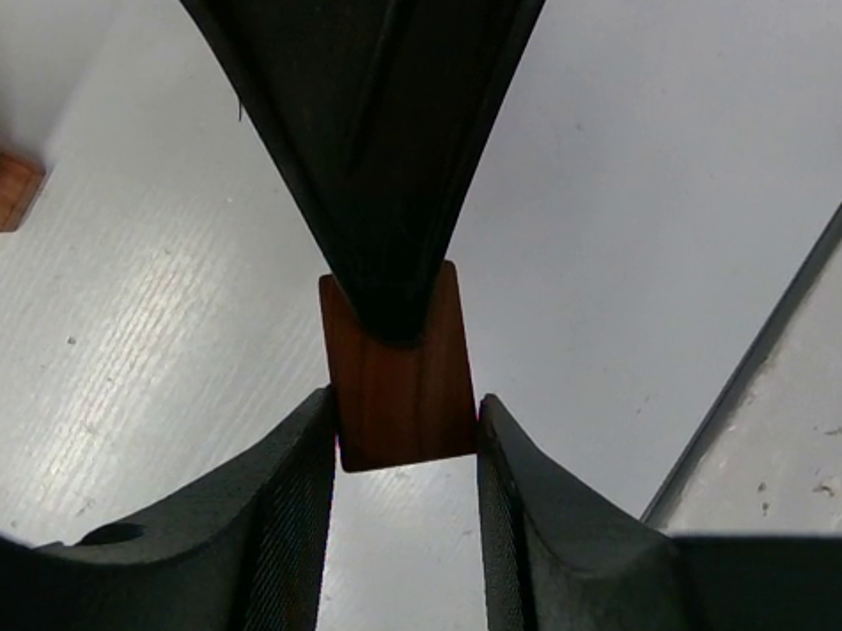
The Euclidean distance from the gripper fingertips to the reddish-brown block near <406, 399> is 0.2 centimetres.
